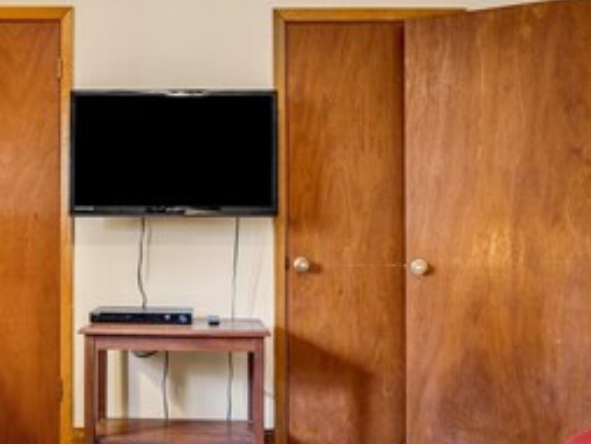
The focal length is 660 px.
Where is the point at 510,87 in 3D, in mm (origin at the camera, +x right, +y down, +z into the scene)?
(871, -558, 3005)

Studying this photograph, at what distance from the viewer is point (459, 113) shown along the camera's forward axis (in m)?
3.04

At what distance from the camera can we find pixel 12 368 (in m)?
2.90

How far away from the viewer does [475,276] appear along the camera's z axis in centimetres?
301

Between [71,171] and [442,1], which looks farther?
[442,1]

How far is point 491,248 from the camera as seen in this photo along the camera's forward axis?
301cm

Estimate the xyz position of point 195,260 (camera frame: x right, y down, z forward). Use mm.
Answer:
(-480, 181, 3042)

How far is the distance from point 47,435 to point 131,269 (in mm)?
872

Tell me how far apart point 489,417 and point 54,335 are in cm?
195

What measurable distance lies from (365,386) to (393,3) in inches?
69.7

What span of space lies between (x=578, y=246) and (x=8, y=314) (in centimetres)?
249

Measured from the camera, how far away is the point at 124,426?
2.82m

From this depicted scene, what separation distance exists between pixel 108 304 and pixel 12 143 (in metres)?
0.87

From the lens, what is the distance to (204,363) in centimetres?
303

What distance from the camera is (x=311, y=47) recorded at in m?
3.15

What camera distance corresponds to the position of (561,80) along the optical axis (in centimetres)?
299

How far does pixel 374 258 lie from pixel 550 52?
111 cm

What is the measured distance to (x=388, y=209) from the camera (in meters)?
3.18

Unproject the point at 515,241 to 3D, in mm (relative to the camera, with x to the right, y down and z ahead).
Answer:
(895, 90, 2992)
